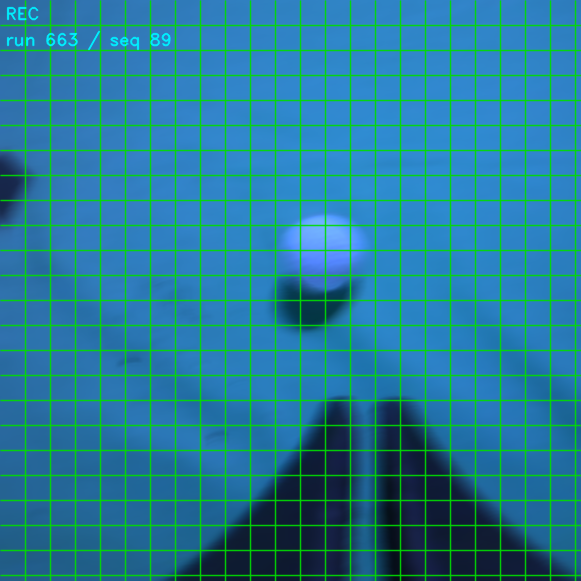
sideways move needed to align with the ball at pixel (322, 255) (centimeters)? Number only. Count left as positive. +1.5
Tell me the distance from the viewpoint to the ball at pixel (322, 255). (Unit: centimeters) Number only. 29.1
